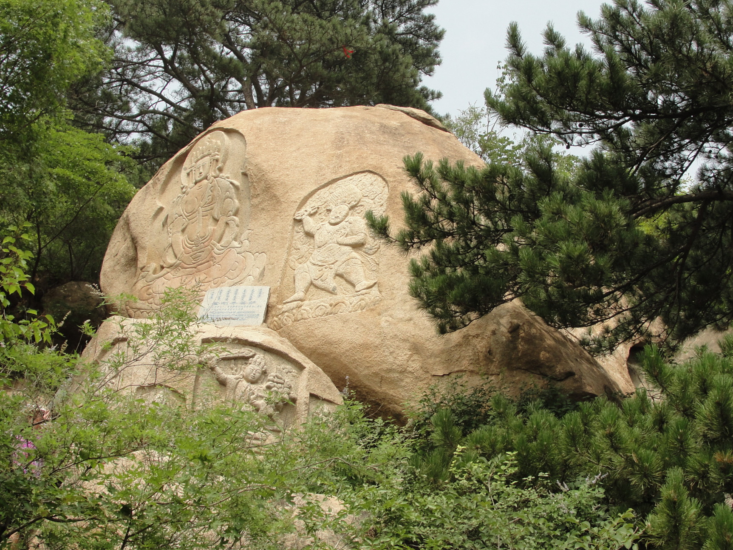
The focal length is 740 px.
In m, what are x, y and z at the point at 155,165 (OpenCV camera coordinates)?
(-4.32, -2.25, 15.21)

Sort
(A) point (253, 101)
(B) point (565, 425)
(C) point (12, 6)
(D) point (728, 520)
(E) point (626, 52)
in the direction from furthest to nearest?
(A) point (253, 101) → (C) point (12, 6) → (E) point (626, 52) → (B) point (565, 425) → (D) point (728, 520)

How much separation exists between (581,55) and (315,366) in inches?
125

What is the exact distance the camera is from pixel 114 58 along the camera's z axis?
14.6 m

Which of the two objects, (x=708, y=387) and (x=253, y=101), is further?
(x=253, y=101)

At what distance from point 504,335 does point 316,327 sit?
1668mm

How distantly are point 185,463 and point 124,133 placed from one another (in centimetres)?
1312

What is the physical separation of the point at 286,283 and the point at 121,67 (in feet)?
32.3

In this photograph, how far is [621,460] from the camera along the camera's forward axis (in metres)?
3.49

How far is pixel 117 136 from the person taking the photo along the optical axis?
1515 cm

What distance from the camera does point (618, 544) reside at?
3.18 meters

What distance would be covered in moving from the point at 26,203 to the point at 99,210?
3.07 metres

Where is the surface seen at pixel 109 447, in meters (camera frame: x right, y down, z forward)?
(-1.02, 0.68, 2.97)

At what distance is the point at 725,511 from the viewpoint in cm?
305

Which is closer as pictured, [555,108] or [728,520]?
[728,520]

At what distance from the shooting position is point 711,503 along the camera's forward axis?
3478 millimetres

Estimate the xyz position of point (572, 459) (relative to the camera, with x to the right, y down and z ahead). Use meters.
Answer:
(1.04, 0.94, 3.76)

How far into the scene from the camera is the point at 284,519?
3.34 meters

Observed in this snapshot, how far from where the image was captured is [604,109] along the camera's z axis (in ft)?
17.2

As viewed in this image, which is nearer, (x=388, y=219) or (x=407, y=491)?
(x=407, y=491)

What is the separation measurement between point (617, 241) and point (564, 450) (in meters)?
1.45

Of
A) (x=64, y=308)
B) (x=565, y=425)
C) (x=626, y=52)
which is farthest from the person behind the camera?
(x=64, y=308)

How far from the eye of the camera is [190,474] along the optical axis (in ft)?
10.3
